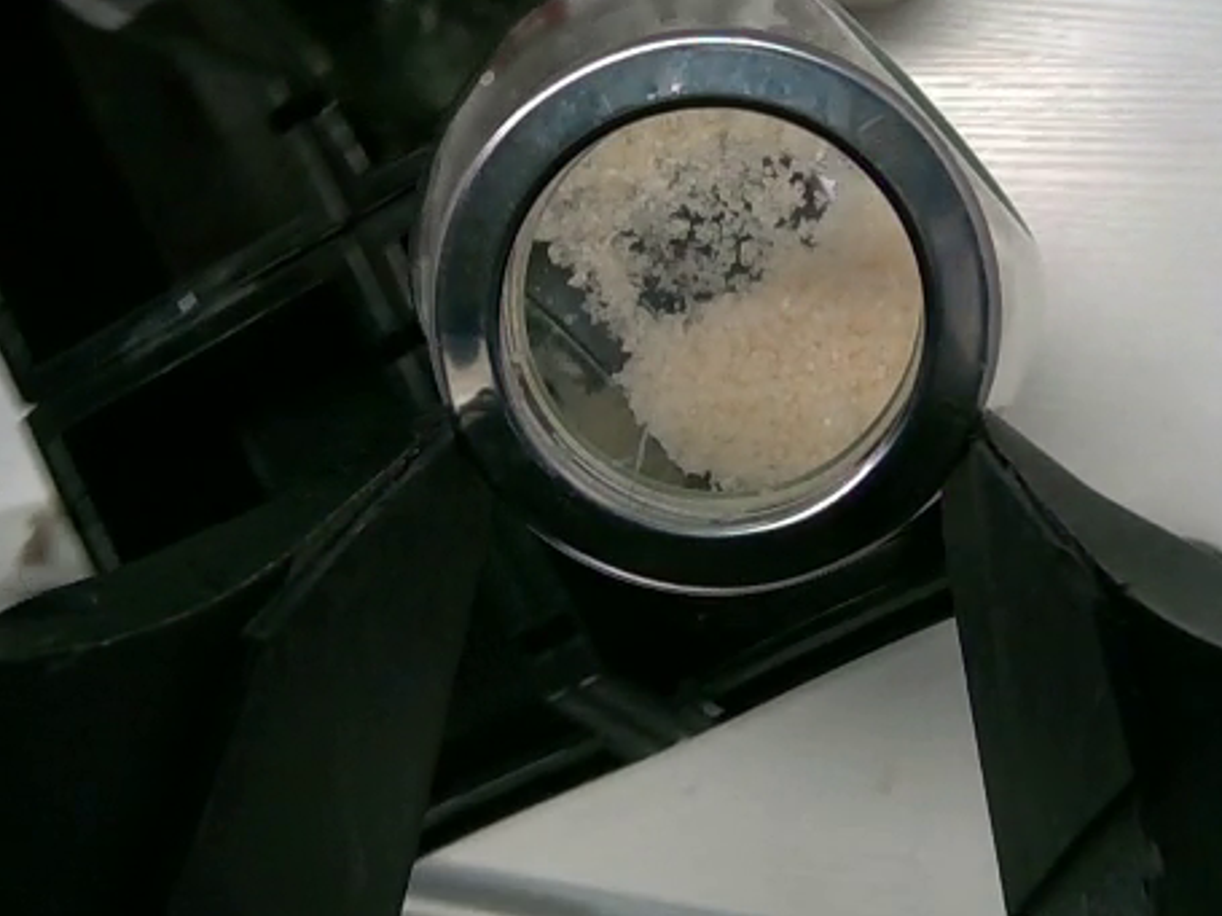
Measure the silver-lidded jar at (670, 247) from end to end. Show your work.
Real span ≈ 7.6 cm
Edges: (503, 47), (902, 525)
Span in pixels = sqrt((902 - 503)^2 + (525 - 47)^2) = 623 px
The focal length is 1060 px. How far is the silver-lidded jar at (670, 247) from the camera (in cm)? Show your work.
Depth = focal length * real span / span in pixels = 1060 * 7.6 / 623 = 12.9 cm
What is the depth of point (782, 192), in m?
0.120
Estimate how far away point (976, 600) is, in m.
0.123
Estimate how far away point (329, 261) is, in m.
0.292
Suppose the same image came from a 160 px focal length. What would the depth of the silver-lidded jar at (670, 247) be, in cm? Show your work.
Depth = focal length * real span / span in pixels = 160 * 7.6 / 623 = 2.0 cm
